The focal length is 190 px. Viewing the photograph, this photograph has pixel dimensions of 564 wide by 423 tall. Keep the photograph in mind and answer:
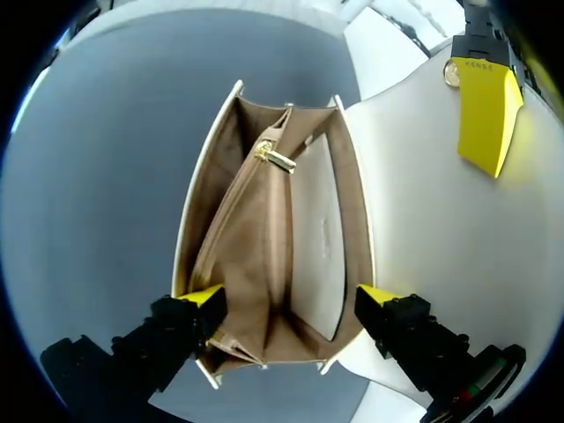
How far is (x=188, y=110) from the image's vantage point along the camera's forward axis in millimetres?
181

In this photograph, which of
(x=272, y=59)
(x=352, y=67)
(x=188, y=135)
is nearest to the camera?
(x=188, y=135)

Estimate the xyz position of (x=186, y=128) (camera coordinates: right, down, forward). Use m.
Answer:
(-0.126, -0.109, 0.180)

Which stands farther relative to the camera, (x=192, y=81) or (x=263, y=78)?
(x=263, y=78)

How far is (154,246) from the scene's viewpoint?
15.9 centimetres

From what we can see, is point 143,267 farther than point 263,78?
No

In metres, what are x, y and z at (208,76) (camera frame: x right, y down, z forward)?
(-0.119, -0.207, 0.192)

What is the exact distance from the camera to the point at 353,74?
31.5 centimetres

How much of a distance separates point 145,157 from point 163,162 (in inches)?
1.04

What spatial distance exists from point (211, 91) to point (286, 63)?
0.152 metres

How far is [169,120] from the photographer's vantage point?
17.1 centimetres

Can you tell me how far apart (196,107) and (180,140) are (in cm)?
5.3

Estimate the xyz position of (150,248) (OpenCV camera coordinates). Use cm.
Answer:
(-14.9, 3.0, 15.6)

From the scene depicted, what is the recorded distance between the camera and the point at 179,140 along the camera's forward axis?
0.578 ft

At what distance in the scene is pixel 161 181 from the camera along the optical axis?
167mm

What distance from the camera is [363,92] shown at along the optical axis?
0.993 ft

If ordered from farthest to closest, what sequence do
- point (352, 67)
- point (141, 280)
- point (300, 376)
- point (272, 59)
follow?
point (352, 67) → point (272, 59) → point (300, 376) → point (141, 280)

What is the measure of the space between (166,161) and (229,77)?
154mm

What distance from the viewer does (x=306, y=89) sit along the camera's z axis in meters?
0.254

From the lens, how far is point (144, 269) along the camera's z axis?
0.151 meters

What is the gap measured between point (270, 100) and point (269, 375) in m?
0.385

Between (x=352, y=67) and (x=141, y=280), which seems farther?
(x=352, y=67)

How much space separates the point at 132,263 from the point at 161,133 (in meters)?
0.153
